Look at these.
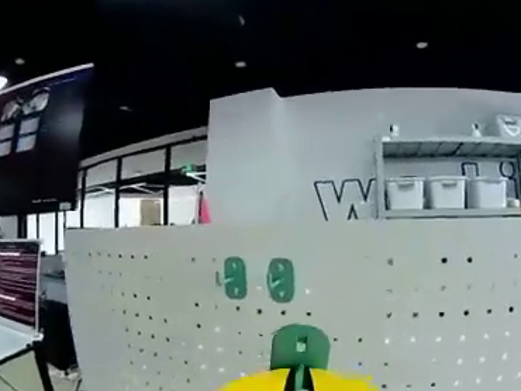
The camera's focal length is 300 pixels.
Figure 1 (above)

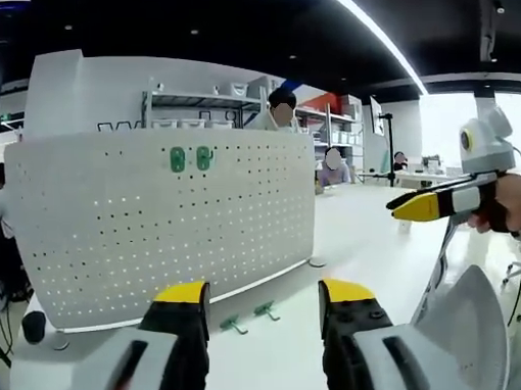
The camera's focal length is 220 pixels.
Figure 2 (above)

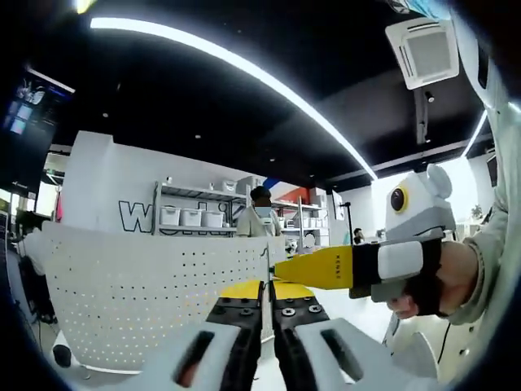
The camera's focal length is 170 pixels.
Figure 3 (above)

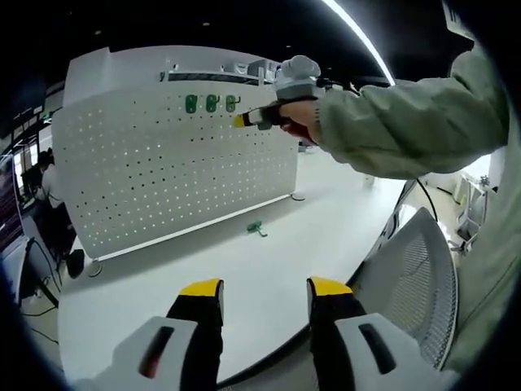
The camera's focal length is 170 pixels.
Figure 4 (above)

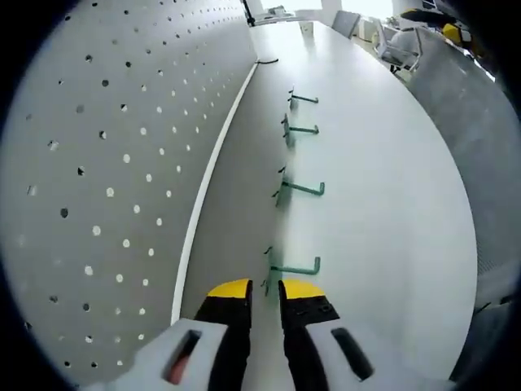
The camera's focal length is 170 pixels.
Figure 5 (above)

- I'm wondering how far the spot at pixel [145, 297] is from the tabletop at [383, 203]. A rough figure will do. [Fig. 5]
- Estimated: 22 cm.
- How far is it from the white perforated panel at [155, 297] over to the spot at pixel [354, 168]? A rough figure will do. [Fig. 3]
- I get 514 cm.
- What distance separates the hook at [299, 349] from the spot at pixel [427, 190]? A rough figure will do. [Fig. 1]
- Approximately 224 cm.
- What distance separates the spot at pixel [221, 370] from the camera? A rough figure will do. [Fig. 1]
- About 29 cm.
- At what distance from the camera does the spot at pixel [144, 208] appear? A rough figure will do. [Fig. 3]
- Estimated at 227 cm.
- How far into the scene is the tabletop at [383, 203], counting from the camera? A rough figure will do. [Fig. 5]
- Roughly 14 cm from the viewpoint.
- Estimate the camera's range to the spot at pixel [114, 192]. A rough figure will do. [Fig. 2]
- Its depth is about 30 cm.
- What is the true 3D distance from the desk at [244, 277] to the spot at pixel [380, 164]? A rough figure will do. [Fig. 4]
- 29 cm
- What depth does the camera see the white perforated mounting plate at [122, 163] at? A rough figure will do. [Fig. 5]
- The depth is 8 cm.
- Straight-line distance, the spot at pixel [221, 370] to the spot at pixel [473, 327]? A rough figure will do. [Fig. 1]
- It's about 27 cm.
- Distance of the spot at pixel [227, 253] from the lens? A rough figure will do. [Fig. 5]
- 15 cm from the camera.
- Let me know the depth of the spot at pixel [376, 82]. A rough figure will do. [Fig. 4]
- Depth: 332 cm.
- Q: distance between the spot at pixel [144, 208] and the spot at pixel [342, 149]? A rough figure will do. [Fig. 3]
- It's about 403 cm.
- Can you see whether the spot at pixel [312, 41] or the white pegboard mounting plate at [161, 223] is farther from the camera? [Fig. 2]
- The spot at pixel [312, 41] is further away.
